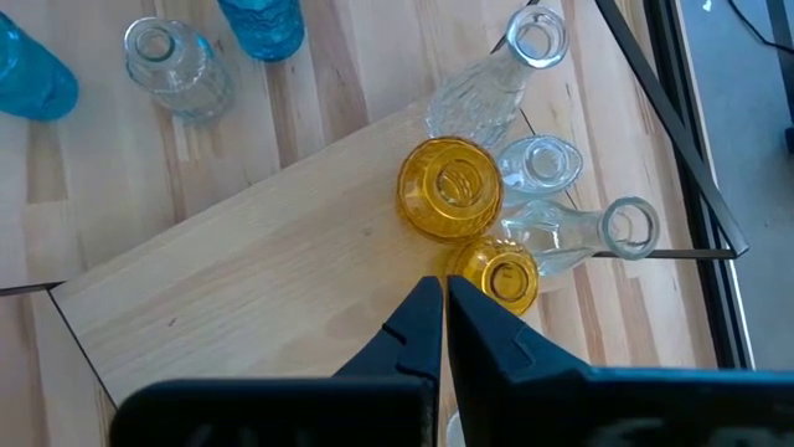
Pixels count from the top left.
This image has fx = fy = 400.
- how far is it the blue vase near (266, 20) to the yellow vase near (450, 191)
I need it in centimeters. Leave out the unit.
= 20.8
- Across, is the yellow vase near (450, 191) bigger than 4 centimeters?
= yes
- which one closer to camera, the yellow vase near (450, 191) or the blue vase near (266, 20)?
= yellow vase
